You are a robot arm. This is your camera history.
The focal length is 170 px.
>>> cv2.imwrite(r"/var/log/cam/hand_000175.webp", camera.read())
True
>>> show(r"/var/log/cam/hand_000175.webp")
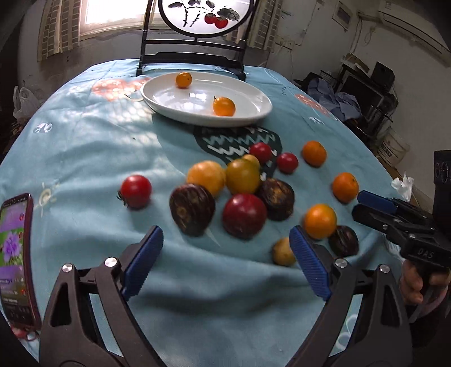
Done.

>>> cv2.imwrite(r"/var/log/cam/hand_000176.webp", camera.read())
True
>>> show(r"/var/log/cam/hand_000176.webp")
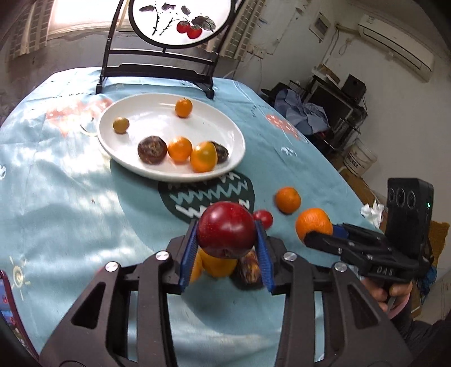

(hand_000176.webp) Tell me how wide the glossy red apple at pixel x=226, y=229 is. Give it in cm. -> 3.8 centimetres
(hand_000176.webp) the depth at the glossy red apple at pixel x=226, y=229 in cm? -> 9.9 centimetres
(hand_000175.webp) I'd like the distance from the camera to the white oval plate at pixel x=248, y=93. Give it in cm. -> 36.9 centimetres
